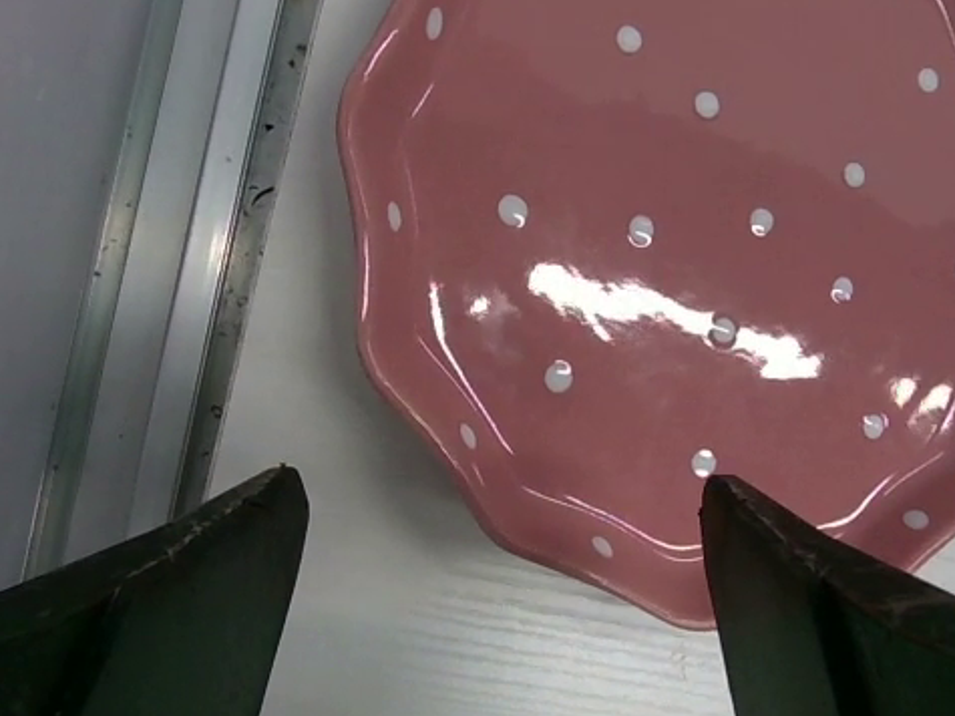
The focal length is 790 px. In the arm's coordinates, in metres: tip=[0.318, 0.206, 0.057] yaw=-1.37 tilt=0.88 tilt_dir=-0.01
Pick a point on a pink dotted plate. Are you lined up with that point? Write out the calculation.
Pink dotted plate: at (724, 192)
Where the gripper would land if lowered vertically: (477, 475)
Gap right in the image ~ 0.064 m
Gap up in the image ~ 0.068 m
Image right, in the arm's axes = (cos(yaw), sin(yaw)) = (cos(-1.37), sin(-1.37)) = (0.199, -0.980)
Image up, in the arm's axes = (-sin(yaw), cos(yaw)) = (0.980, 0.199)
Move = gap right * image right + gap up * image up = 0.064 * (0.199, -0.980) + 0.068 * (0.980, 0.199) = (0.079, -0.049) m
Target = tip + move = (0.318, 0.206) + (0.079, -0.049) = (0.397, 0.157) m
Distance to move = sqrt(0.079**2 + (-0.049)**2) = 0.093 m
Lined up (within 0.02 m)? 0.093 >= 0.02, so no
